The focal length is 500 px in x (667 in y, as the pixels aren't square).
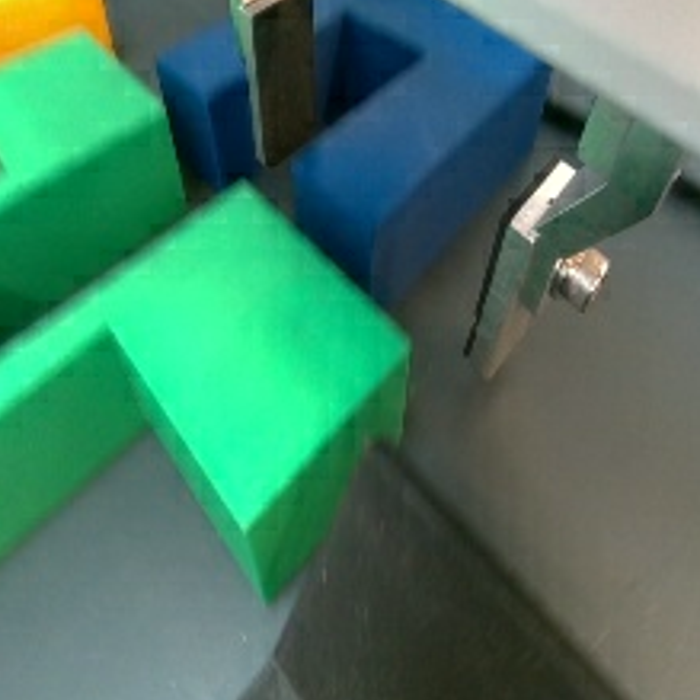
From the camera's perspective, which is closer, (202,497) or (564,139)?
(202,497)

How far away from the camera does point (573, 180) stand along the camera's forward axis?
108 millimetres

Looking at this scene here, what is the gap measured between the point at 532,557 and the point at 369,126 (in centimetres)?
9.8

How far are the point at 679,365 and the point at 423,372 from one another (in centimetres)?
7.4

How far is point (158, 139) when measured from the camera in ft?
0.512

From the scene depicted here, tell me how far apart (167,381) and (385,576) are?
53 millimetres

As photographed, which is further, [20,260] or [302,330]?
[20,260]

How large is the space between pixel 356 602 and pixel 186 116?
0.452 feet

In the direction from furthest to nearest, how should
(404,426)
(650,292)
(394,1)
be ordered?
(394,1) → (650,292) → (404,426)

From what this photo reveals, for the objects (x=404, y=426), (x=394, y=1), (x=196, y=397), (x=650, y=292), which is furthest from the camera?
(x=394, y=1)

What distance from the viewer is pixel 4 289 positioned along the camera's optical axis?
14.2 cm

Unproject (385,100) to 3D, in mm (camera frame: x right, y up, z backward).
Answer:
(11, 58, -154)

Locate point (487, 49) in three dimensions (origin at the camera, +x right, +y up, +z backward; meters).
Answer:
(0.048, 0.078, -0.170)

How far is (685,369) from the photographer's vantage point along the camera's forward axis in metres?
0.143

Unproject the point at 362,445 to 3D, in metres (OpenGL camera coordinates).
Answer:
(0.003, -0.016, -0.111)

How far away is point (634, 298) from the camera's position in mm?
156

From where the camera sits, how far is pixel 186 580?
4.48 inches

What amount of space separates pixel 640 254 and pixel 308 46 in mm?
121

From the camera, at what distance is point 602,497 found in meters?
0.124

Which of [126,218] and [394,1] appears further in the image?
[394,1]

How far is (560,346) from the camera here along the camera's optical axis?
146 mm

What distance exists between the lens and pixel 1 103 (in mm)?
155

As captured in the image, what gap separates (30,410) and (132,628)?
0.041m
